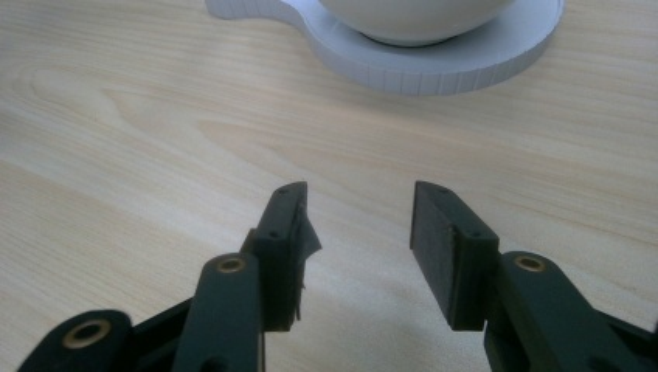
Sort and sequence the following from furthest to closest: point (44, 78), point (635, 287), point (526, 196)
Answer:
1. point (44, 78)
2. point (526, 196)
3. point (635, 287)

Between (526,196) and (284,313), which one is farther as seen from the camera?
(526,196)

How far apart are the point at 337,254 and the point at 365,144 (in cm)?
6.2

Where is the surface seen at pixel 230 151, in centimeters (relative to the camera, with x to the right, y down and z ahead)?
(-5.4, -1.9, 18.8)

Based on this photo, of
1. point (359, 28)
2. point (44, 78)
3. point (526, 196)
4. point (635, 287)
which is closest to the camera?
point (635, 287)

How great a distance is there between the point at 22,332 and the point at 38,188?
82 mm

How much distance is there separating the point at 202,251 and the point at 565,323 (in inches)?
5.57

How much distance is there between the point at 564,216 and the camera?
0.14 m

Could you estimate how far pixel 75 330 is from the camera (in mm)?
54

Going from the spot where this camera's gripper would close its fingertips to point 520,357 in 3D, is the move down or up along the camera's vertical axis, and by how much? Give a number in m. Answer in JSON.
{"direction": "down", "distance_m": 0.025}

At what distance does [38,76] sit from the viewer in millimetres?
248

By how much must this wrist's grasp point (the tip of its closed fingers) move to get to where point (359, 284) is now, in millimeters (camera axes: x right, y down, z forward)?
(4, 34, 27)

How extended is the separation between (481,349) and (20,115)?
30.3 centimetres

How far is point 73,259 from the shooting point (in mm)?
162

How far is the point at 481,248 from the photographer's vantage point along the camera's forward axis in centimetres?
7.0

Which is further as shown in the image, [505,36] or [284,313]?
[505,36]

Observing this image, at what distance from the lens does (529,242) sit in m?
0.14

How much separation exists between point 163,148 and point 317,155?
0.299 ft

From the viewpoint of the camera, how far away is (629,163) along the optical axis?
0.15 meters

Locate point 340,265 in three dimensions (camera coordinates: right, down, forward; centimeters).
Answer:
(0.5, 3.4, 14.5)

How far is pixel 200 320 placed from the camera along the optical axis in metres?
0.05

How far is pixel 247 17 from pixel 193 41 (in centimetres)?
4.4

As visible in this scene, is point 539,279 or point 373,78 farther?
point 373,78

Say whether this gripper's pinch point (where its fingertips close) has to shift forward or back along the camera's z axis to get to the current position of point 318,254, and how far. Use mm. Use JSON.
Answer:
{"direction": "forward", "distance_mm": 37}

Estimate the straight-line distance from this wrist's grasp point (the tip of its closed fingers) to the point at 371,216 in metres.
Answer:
0.05

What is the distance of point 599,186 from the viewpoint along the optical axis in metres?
0.15

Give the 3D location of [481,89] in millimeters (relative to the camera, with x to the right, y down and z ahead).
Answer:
(87, -55, 190)
